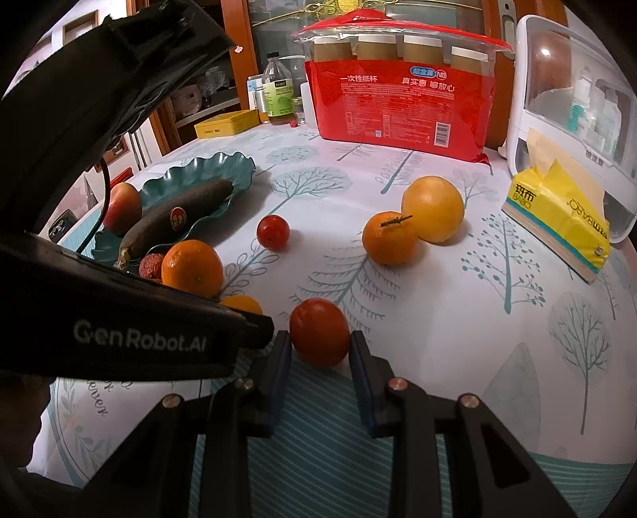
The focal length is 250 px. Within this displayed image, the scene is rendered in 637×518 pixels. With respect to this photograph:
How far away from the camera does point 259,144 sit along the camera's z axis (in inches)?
16.24

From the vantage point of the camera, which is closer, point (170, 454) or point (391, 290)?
point (170, 454)

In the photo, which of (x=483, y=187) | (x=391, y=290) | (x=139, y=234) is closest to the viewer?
(x=391, y=290)

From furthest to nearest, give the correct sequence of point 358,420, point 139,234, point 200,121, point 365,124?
point 200,121 → point 365,124 → point 139,234 → point 358,420

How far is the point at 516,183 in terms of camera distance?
17.5 cm

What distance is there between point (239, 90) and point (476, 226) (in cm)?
83.7

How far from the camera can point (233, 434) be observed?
0.173 feet

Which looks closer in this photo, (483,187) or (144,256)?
(144,256)

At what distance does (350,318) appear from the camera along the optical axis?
14.9 centimetres

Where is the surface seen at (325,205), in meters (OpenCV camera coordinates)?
(0.006, -0.069, 0.236)

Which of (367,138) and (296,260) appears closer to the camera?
(296,260)

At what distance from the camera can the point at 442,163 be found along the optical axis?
29.4 centimetres

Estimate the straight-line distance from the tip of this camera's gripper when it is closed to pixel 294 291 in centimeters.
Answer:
4.9

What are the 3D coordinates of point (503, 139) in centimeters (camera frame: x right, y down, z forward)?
(37.9, -27.9, 33.7)

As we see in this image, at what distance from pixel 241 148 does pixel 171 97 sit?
118.1cm

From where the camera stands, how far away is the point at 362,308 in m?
0.15

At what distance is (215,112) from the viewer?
1213 millimetres

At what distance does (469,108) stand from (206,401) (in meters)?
0.40

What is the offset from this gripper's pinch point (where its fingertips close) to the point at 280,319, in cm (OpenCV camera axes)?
(-2.6, -0.8, 2.4)

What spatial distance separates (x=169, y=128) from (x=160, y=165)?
844mm

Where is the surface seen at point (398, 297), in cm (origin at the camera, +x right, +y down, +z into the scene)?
(5.2, 1.5, 15.5)

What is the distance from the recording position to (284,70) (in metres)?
0.42

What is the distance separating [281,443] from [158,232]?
0.21 meters

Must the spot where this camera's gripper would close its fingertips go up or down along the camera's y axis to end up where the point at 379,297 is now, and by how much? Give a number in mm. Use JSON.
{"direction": "up", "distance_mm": 21}

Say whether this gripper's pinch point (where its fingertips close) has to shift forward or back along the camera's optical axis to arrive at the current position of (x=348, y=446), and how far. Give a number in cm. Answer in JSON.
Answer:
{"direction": "back", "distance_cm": 3.1}

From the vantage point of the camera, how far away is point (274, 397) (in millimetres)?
74

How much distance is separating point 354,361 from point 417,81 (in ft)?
1.14
